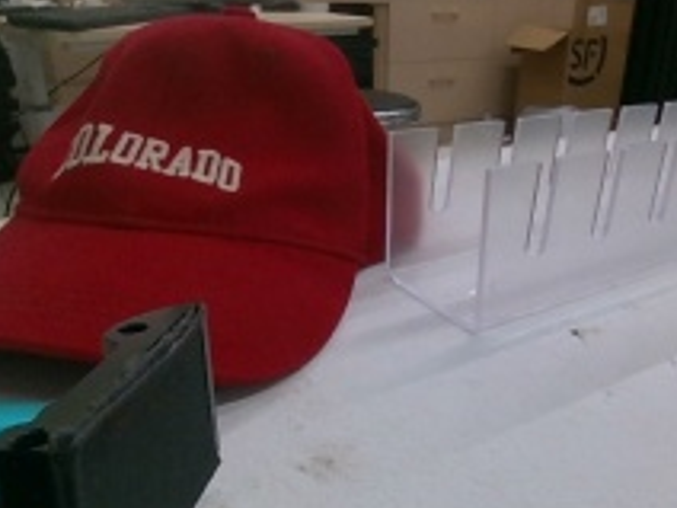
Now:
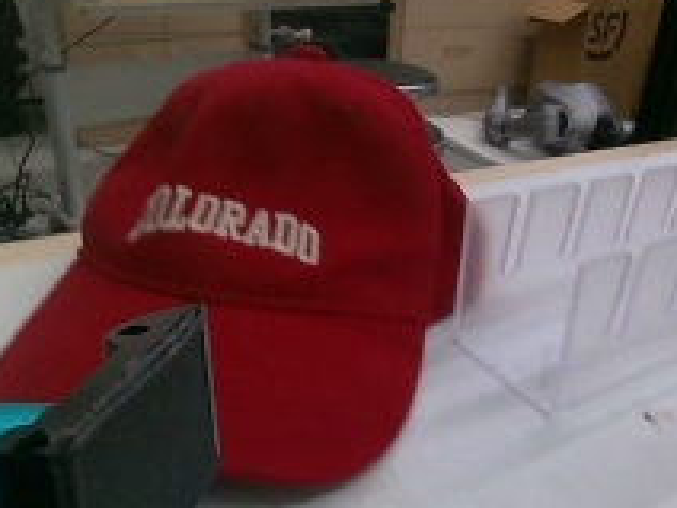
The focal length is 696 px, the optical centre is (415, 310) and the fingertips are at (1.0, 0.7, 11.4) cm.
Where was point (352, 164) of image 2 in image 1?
[276, 104]
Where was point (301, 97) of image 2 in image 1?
[225, 44]
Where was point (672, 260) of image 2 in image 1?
[589, 178]
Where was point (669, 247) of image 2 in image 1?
[582, 163]
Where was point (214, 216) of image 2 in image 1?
[135, 150]
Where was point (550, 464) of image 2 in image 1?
[470, 371]
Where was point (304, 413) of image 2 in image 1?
[217, 321]
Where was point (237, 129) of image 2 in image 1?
[161, 73]
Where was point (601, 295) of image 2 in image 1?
[514, 208]
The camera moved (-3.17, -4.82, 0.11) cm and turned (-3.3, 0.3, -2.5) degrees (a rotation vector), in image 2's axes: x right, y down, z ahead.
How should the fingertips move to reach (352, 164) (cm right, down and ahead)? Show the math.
Same point in image 1: (276, 104)
Lens distortion: small
Without the rotation = (276, 104) rotated by (3.3, -0.3, 2.5) degrees = (280, 53)
Parallax in y = 53 - 164 = -111 px
Pixels from centre = 53 - 310 = -257 px
Depth = (focal length * move down - pixels from centre * move ahead) / parallax = (696 * (-4.82) - (-257) * 0.11) / (-111) = (-3354.72 - (-28.27)) / (-111) = -3326.45 / (-111) = 30.0 cm
Right of the camera = (x - centre x) * depth / focal length = (352 - 415) * 30.0 / 696 = -2.7 cm
Down from the camera = (y - centre y) * depth / focal length = (164 - 310) * 30.0 / 696 = -6.3 cm
Offset = (right, down, depth) - fingertips = (-2.7, -6.3, 30.0) - (1.0, 0.7, 11.4) = (-3.7, -7.0, 18.6) cm
If I closed now, would that point be between the fingertips? no
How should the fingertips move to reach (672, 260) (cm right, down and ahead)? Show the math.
Same point in image 1: (589, 178)
Lens distortion: small
Without the rotation = (589, 178) rotated by (3.3, -0.3, 2.5) degrees = (594, 144)
Parallax in y = 144 - 260 = -116 px
Pixels from centre = 144 - 310 = -166 px
Depth = (focal length * move down - pixels from centre * move ahead) / parallax = (696 * (-4.82) - (-166) * 0.11) / (-116) = (-3354.72 - (-18.26)) / (-116) = -3336.46 / (-116) = 28.8 cm
Right of the camera = (x - centre x) * depth / focal length = (672 - 415) * 28.8 / 696 = 10.6 cm
Down from the camera = (y - centre y) * depth / focal length = (260 - 310) * 28.8 / 696 = -2.1 cm
Offset = (right, down, depth) - fingertips = (10.6, -2.1, 28.8) - (1.0, 0.7, 11.4) = (9.6, -2.8, 17.4) cm
If I closed now, would that point be between the fingertips? no
